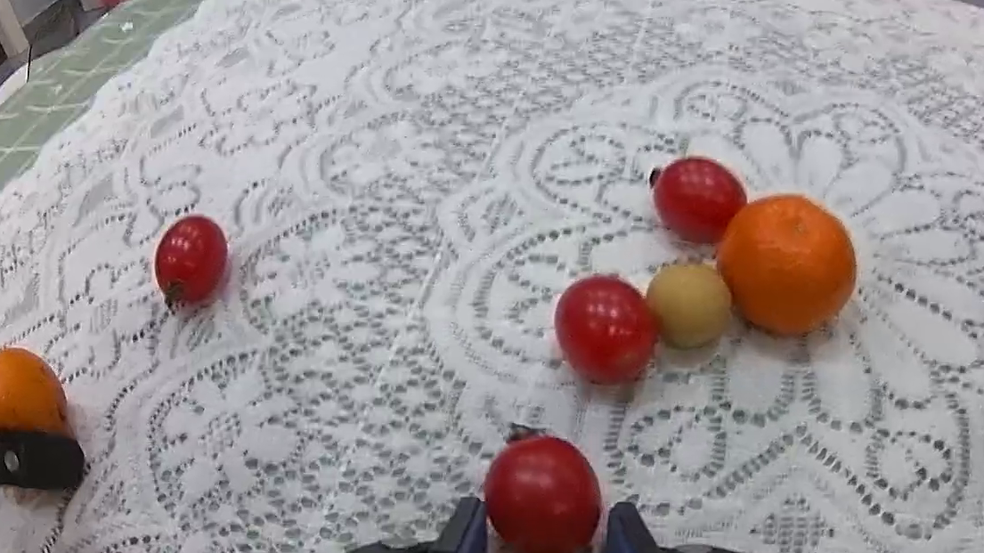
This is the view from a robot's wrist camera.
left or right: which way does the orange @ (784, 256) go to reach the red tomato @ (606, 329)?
Left
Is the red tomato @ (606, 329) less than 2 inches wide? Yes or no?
Yes
